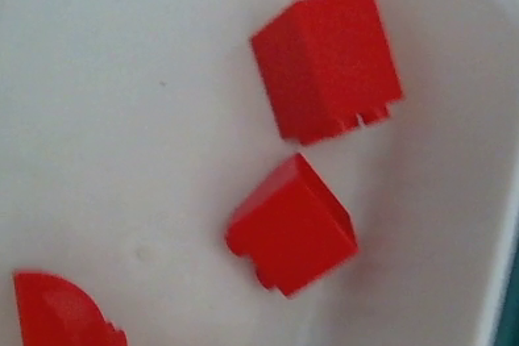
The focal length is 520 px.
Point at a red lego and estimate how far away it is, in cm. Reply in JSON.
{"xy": [327, 67], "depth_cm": 16.2}
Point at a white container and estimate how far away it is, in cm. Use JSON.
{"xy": [49, 103], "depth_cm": 15.4}
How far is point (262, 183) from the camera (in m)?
0.181
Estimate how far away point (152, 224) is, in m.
0.167
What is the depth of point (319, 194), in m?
0.163
